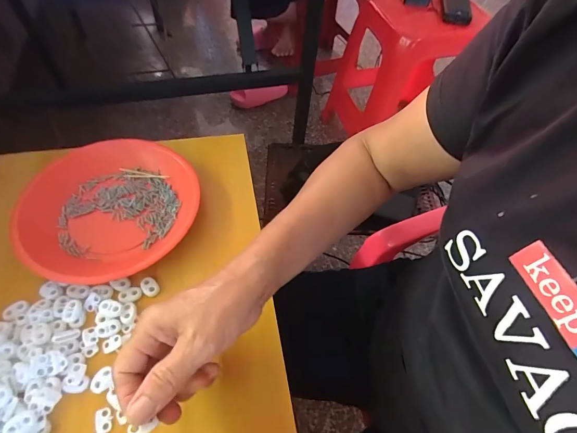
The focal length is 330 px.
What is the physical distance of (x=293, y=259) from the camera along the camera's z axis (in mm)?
311

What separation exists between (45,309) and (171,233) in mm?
137

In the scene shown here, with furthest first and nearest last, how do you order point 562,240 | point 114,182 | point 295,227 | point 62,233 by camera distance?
1. point 114,182
2. point 62,233
3. point 295,227
4. point 562,240

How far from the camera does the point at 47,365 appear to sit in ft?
0.96

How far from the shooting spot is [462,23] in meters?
0.84

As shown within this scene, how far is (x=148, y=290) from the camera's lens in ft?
1.14

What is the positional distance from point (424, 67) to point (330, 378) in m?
0.86

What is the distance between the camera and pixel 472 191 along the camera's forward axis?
224 millimetres

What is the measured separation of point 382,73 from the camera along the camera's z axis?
2.982 ft

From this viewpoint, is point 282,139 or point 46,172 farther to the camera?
point 282,139

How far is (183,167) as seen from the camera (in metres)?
0.42

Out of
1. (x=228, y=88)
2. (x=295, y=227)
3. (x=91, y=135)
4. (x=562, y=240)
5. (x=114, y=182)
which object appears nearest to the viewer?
(x=562, y=240)

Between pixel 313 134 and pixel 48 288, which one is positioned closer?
pixel 48 288

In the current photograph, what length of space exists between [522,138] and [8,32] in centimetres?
144.6

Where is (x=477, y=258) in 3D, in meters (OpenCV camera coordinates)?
(0.125, 0.028, 0.220)

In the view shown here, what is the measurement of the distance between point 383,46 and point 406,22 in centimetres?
8.0

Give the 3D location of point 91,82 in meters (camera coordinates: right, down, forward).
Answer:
(-0.757, -0.516, 1.278)

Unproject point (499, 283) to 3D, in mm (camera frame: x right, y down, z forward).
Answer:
(132, 42, 207)

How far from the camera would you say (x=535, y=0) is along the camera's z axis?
0.20m

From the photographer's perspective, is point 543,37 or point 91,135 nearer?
point 543,37

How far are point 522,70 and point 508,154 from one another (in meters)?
0.05

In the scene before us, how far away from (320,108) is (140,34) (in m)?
0.93

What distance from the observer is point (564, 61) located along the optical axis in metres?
0.19
